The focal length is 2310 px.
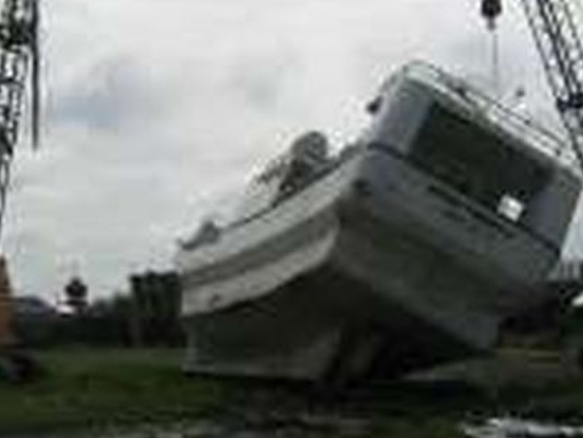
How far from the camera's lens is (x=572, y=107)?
61.5 m

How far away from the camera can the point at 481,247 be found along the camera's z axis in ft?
134

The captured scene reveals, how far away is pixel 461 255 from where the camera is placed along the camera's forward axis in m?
40.9

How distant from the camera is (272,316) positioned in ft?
146

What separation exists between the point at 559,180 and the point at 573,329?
24.6 metres

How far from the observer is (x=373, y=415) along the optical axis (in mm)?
35629

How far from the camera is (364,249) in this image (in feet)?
133

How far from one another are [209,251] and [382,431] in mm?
20839

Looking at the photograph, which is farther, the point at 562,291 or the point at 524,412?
the point at 562,291

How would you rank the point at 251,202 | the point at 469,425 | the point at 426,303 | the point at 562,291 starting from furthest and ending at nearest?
the point at 562,291, the point at 251,202, the point at 426,303, the point at 469,425

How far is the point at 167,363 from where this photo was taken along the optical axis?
190ft

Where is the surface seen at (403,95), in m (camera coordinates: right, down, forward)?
(2.02, -2.22, 41.61)

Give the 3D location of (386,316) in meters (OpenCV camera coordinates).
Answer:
(1.69, 1.72, 40.94)

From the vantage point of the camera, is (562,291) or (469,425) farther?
(562,291)

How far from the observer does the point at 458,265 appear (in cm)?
4114

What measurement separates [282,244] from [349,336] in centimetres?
258

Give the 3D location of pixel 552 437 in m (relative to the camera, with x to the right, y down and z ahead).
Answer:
(3.33, 2.79, 29.50)

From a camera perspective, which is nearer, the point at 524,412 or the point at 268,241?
the point at 524,412

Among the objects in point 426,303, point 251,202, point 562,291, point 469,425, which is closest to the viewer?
point 469,425

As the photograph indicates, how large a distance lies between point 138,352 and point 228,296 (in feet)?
87.2

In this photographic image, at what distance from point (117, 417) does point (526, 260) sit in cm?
1033

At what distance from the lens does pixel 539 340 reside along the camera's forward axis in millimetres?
71659

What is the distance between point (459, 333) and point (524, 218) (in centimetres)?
264
